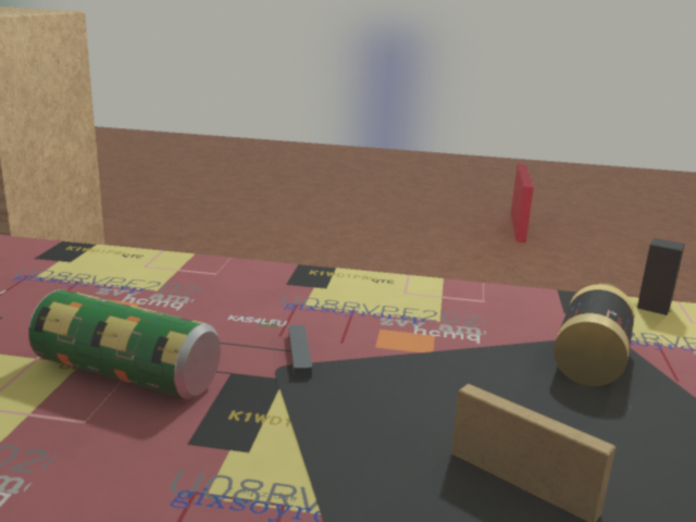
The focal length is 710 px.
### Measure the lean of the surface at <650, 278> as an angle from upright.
approx. 0 deg

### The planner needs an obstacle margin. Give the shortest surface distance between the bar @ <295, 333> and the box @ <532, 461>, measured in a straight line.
approx. 0.13 m

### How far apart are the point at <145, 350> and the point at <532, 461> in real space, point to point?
approx. 0.26 m

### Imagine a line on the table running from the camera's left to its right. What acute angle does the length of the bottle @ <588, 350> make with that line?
approx. 66 deg

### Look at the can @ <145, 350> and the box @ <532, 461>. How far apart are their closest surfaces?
approx. 0.18 m

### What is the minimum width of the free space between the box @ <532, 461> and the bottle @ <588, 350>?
approx. 0.12 m

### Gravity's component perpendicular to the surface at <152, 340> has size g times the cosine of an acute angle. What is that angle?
approx. 43 deg

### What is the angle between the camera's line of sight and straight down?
approx. 69 deg

